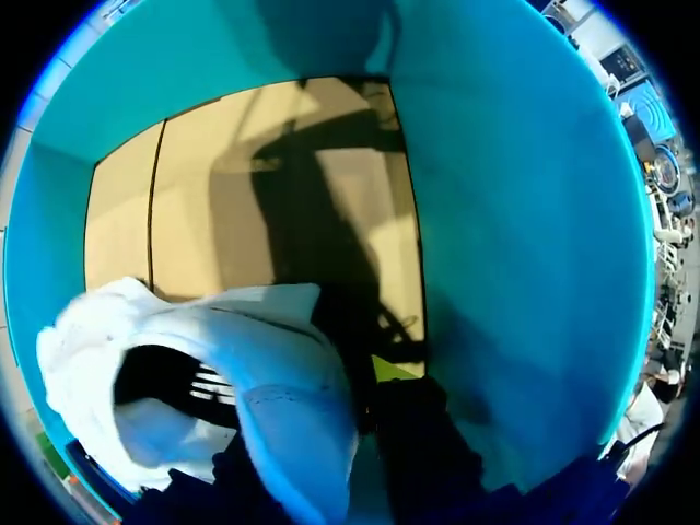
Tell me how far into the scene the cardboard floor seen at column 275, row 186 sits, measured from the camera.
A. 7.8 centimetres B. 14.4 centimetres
B
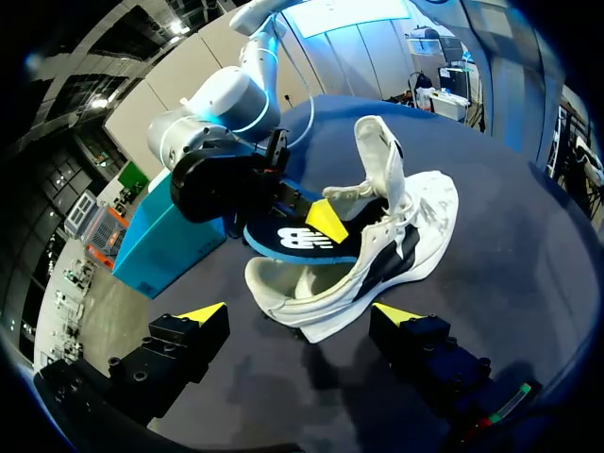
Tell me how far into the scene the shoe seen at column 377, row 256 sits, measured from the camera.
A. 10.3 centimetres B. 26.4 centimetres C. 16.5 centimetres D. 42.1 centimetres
C
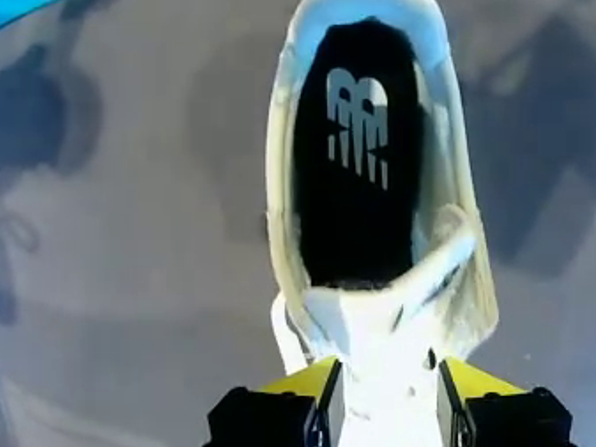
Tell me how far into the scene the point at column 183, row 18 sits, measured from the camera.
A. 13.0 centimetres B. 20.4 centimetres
B
